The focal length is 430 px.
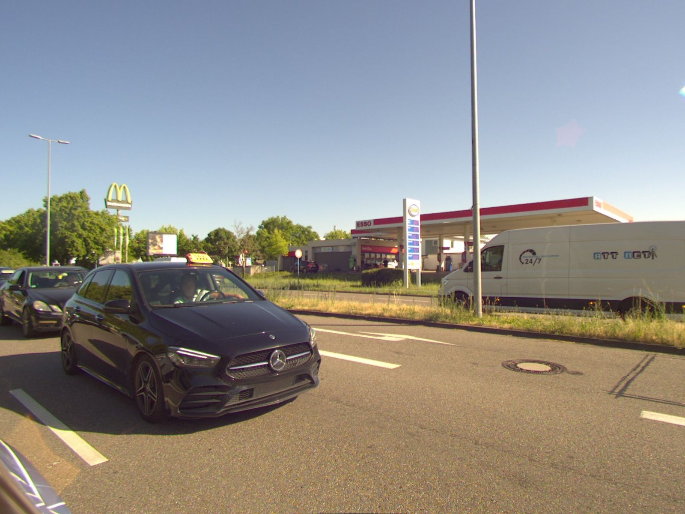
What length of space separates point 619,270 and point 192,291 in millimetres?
9214

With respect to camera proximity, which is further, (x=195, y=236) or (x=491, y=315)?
(x=195, y=236)

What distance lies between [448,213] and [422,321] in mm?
29669

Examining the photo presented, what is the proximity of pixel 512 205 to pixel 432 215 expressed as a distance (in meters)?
7.55

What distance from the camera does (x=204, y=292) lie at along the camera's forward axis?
6.15 metres

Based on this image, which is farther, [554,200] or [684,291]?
[554,200]

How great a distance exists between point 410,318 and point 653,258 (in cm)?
553

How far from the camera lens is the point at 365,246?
183 feet

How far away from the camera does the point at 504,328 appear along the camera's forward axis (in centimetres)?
857

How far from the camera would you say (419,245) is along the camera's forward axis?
32133 millimetres

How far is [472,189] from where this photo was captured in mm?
9635

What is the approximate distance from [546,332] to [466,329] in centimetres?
160

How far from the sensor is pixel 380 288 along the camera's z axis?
32.2 meters

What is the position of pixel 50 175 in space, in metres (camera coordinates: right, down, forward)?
(-20.62, -5.62, 31.06)

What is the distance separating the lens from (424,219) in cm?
3989

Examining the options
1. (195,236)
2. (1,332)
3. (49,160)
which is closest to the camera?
(1,332)

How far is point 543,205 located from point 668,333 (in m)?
27.8

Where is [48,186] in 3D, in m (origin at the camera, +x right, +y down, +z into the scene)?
(-20.63, -4.79, 30.86)

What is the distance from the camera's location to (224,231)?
73.9 metres

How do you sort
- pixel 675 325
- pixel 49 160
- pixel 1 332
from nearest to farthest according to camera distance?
pixel 675 325 → pixel 1 332 → pixel 49 160

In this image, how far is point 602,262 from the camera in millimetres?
9896

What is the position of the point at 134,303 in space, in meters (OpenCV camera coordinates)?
(-2.54, 0.54, 5.33)

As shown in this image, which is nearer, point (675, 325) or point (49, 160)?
point (675, 325)
